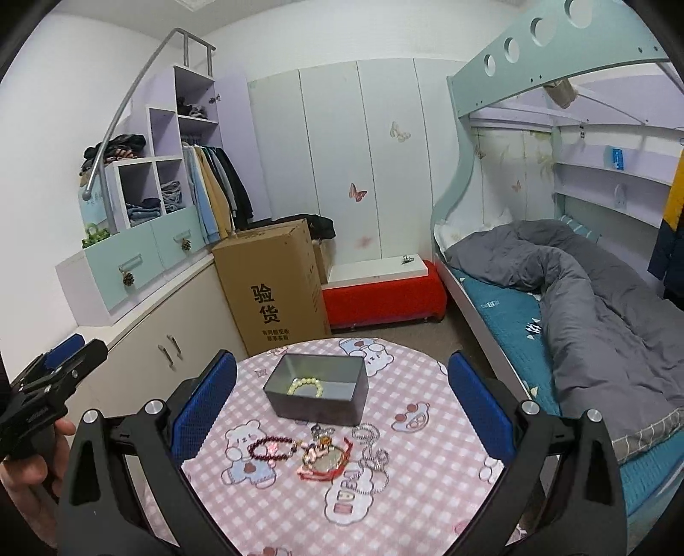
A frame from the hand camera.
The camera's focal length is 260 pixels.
Tell me the distance from the viewpoint to the point at column 522, row 131. [metres] Return JSON. -> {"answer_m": 1.40}
Which is closest to the camera between the point at column 524, row 356 and the point at column 481, row 326? Return JSON. -> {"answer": "point at column 524, row 356"}
Depth of the point at column 324, row 119 from the viewer, in metres? Return JSON. -> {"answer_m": 1.54}
Find the distance between the point at column 522, row 131 and the point at column 324, row 119. [metres] Return JSON. -> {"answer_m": 1.47}
What is the direct line distance between the point at column 524, row 356 and the point at column 279, row 128, in metres? Return JSON. -> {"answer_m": 1.87}
What is the true 3D distance from the point at column 481, row 326 to the point at column 513, row 216, in metres? Return JSON. -> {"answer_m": 1.18}
Report the depth value at the point at column 513, row 216. [metres] Return JSON. -> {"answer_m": 1.67}
Is the point at column 279, row 128 more than 1 m from where the picture was taken? Return JSON. -> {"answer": true}
